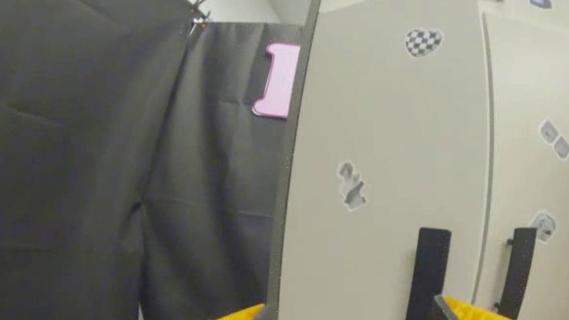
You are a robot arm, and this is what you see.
### Length of the straight line joining the point at <132, 231> and the point at <204, 164>?
Options: 29.7 in | 15.2 in
15.2 in

### how far the point at <92, 97> from the point at <276, 76>
Options: 27.2 in | 17.3 in | 11.0 in | 42.8 in
27.2 in

### Checking: how far is the point at <159, 254> from my camera right now?
Options: 39.8 in | 24.4 in
39.8 in

### What's the distance from my viewpoint to the point at <276, 76>?
Options: 77.1 in | 46.0 in
46.0 in

